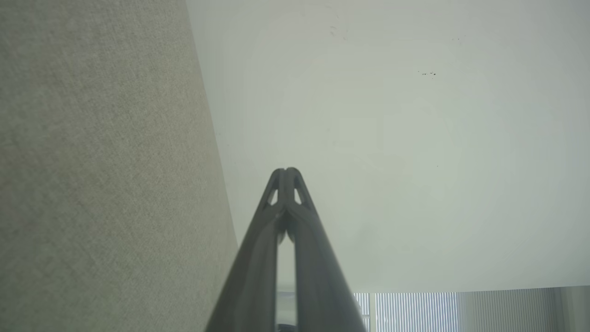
Depth reading at point [268, 33]?
The estimated depth of point [268, 33] from the camera is 517 mm.

Compare point [120, 202] with point [173, 168]: which one is closer to the camera?
Of point [120, 202] and point [173, 168], the one in front from the camera's view is point [120, 202].

What's the camera depth reading for point [161, 120]?
The picture puts point [161, 120] at a depth of 235 mm.

Which is closest to the camera between point [136, 21] and point [339, 180]?
Looking at point [136, 21] and point [339, 180], what sits nearer the lens is point [136, 21].

